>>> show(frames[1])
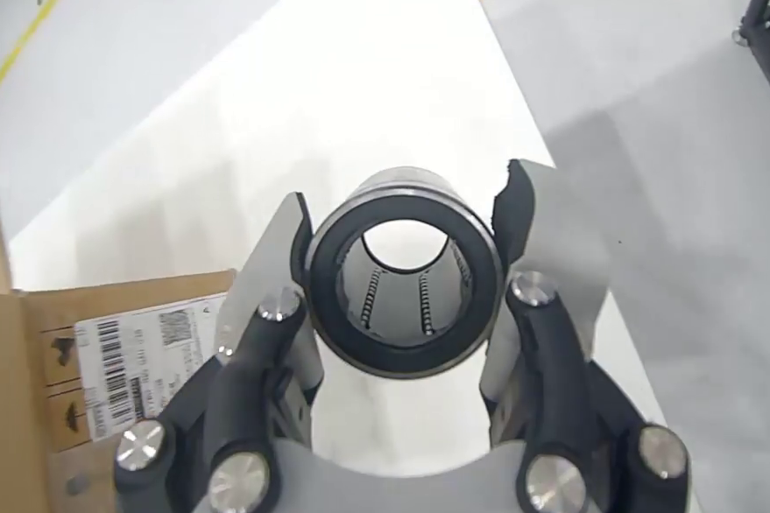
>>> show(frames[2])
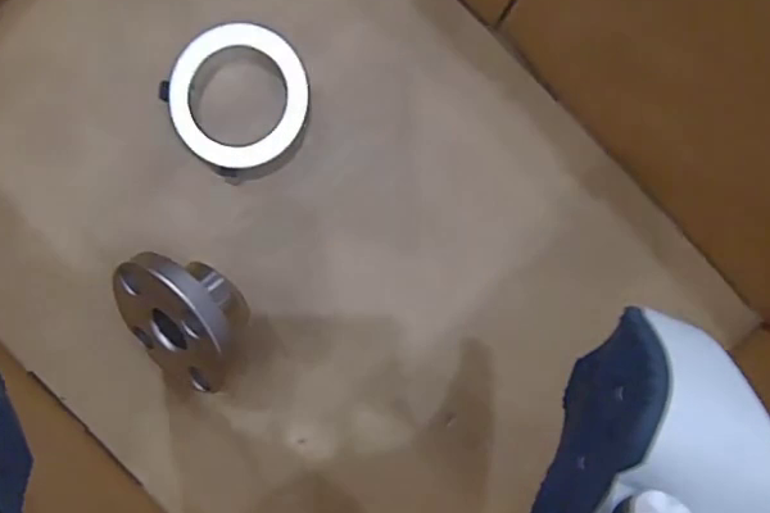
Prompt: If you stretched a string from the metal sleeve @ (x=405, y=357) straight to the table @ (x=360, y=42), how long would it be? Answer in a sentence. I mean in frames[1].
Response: Measured in 3D, the distance from the metal sleeve @ (x=405, y=357) to the table @ (x=360, y=42) is 275 millimeters.

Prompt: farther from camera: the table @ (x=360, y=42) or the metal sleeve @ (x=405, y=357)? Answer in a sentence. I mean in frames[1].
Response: Of the table @ (x=360, y=42) and the metal sleeve @ (x=405, y=357), the camera is farther from the table.

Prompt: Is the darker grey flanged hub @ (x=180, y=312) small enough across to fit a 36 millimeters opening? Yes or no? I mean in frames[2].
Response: No

